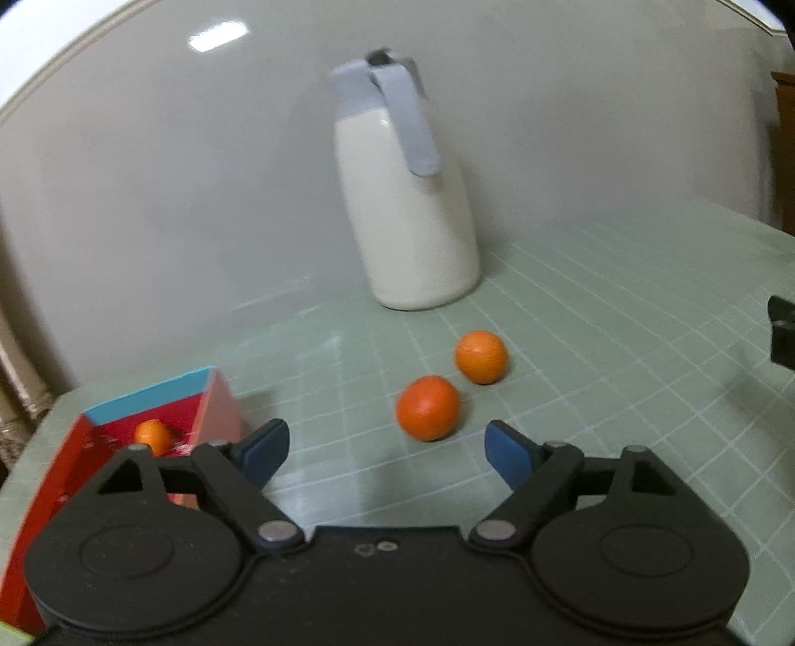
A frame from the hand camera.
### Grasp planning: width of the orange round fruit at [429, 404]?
39 mm

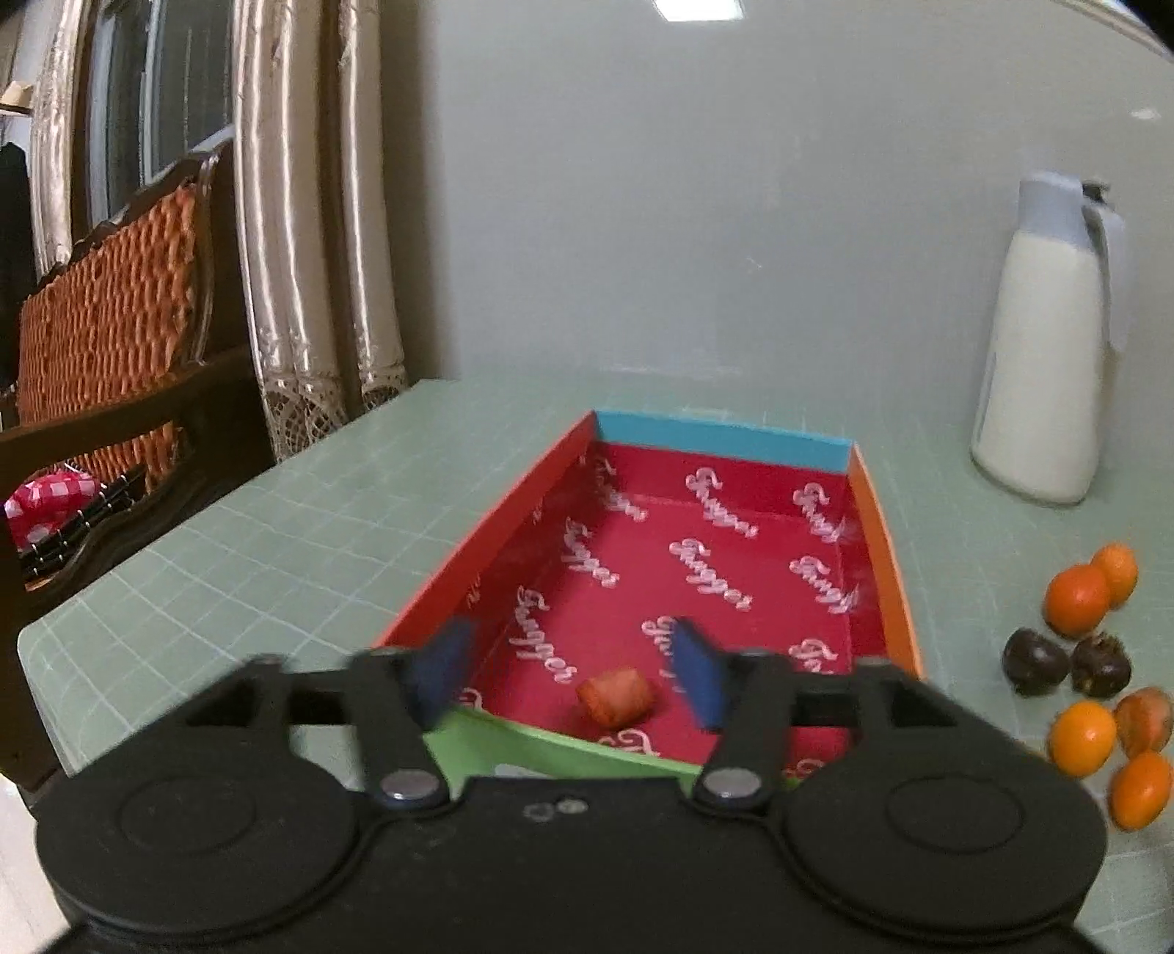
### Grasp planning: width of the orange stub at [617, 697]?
25 mm

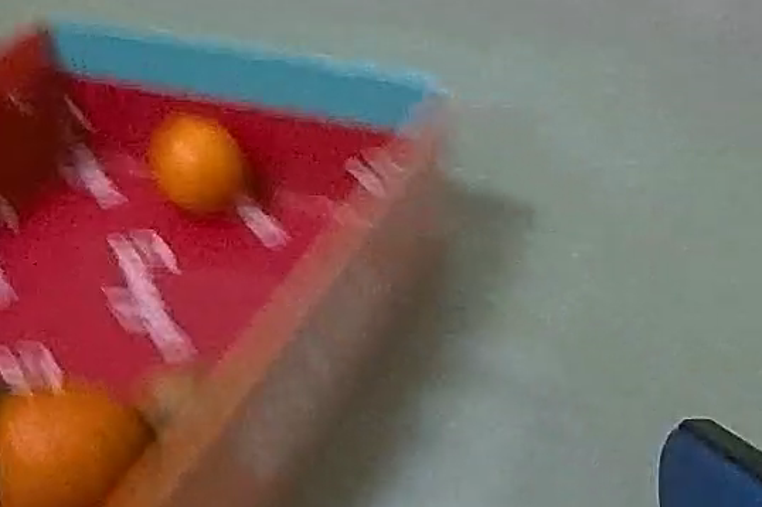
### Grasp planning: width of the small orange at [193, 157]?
39 mm

